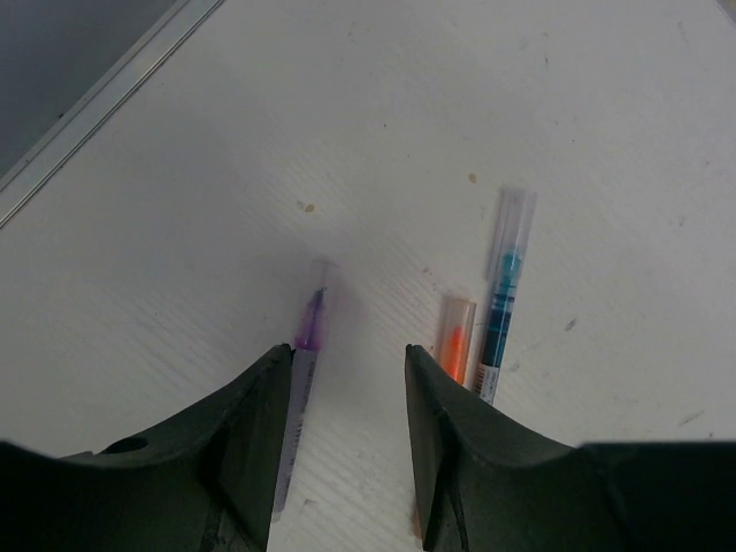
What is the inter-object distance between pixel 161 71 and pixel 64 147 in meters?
0.052

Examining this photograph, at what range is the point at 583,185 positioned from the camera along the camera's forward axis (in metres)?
0.214

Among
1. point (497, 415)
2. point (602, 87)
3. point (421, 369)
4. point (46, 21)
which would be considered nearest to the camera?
point (497, 415)

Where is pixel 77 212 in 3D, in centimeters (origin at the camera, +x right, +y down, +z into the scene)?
(-12.7, -2.9, 18.9)

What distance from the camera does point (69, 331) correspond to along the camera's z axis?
192mm

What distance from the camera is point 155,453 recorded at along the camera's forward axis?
0.067 metres

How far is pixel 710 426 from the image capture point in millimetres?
231

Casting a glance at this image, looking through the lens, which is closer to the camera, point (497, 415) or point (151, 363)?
point (497, 415)

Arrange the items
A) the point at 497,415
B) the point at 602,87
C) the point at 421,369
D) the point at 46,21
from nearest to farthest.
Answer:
1. the point at 497,415
2. the point at 421,369
3. the point at 46,21
4. the point at 602,87

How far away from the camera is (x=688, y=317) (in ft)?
0.739

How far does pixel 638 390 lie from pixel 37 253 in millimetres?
287

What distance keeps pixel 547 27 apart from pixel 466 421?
0.199m

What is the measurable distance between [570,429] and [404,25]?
208 millimetres

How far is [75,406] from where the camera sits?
194 mm

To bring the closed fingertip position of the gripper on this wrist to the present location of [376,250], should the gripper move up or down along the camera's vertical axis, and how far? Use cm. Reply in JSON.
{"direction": "up", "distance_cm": 3.8}

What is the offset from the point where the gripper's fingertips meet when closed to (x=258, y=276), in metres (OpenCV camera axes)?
(-0.044, -0.026, 0.051)

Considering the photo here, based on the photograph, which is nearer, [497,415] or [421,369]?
[497,415]

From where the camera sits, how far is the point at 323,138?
0.651 feet

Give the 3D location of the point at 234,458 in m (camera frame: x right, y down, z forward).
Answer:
(-0.025, 0.032, 0.079)

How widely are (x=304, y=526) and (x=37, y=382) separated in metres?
0.135

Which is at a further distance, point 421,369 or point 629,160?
point 629,160

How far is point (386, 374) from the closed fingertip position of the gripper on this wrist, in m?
0.065

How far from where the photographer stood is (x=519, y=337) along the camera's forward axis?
0.215 m

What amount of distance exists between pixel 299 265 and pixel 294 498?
10.9 cm

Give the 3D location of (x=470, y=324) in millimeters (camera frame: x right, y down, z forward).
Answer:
(45, 21, 210)

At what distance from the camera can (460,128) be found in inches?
8.08

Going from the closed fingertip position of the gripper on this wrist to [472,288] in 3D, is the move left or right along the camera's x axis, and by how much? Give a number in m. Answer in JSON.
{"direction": "right", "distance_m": 0.054}
